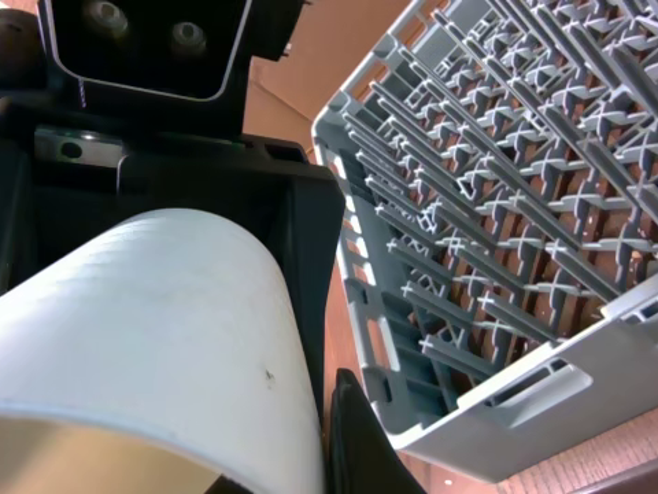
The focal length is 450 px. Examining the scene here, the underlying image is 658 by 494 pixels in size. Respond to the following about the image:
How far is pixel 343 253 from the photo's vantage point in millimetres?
445

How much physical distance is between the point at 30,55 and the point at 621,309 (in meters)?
0.29

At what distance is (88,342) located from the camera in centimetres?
6.2

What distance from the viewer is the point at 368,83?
0.61 metres

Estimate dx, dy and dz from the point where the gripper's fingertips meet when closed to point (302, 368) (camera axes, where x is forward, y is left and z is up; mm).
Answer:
(1, 3, 8)

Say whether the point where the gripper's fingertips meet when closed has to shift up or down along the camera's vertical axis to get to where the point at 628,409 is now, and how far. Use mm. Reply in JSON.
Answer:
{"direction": "down", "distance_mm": 63}

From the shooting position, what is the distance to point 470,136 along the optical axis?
0.42m

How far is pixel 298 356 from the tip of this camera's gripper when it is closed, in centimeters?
1.2

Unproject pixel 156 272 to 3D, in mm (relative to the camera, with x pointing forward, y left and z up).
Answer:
(86, 34, -5)

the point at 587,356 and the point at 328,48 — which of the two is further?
the point at 328,48

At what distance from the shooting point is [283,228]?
0.453 ft

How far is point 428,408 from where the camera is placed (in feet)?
1.17

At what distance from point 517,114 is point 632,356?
11.19 inches

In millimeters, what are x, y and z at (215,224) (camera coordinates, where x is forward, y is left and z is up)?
(117, 30, 6)

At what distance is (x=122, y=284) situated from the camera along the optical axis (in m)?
0.08

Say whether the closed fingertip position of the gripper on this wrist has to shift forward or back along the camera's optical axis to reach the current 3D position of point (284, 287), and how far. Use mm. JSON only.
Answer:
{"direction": "forward", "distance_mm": 28}

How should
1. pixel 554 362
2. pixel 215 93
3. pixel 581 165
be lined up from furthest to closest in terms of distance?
pixel 581 165
pixel 554 362
pixel 215 93

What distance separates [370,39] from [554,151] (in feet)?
1.51

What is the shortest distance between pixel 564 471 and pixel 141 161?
319 mm

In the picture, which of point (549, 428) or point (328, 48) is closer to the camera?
point (549, 428)

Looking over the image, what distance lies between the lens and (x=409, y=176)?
1.809ft

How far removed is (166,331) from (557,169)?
1.286 feet

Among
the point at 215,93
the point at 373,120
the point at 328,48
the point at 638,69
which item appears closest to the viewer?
the point at 215,93

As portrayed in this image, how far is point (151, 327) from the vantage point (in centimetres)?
6.9

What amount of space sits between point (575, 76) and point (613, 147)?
0.317 ft

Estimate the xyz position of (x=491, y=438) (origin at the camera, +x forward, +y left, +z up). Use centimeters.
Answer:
(28.4, -10.3, -12.1)
